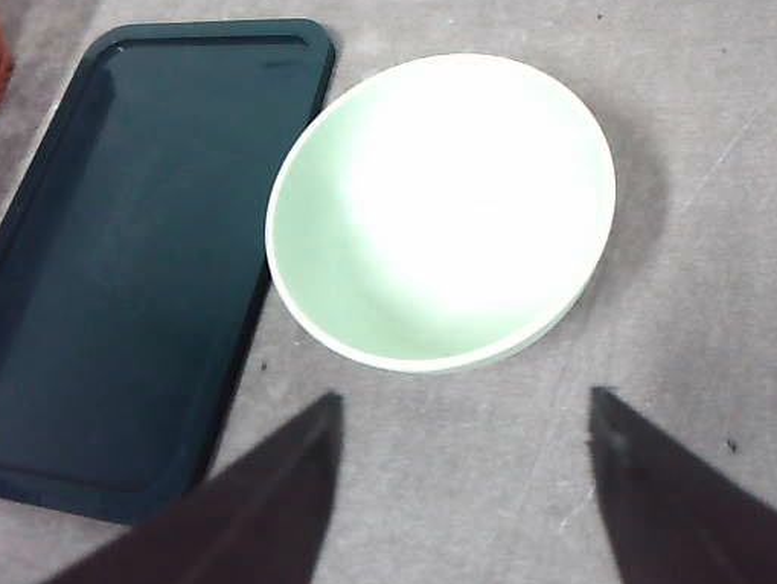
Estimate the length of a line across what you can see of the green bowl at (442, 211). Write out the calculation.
True size: about 13.9 cm
Edge pixels: (267, 252), (614, 173)
Size in the image = sqrt((614 - 267)^2 + (252 - 173)^2) = 356 px
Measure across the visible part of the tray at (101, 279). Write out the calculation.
True size: about 26.8 cm
Edge pixels: (50, 508), (196, 23)
Size in the image = sqrt((196 - 50)^2 + (508 - 23)^2) = 506 px
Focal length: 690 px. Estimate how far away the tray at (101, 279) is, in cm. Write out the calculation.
Depth = focal length * true size / size in the image = 690 * 26.8 / 506 = 36.5 cm
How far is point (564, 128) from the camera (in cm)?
28.6
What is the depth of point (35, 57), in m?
0.439
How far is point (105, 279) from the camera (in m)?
0.342
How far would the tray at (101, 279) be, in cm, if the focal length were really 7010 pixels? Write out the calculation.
Depth = focal length * true size / size in the image = 7010 * 26.8 / 506 = 371.3 cm
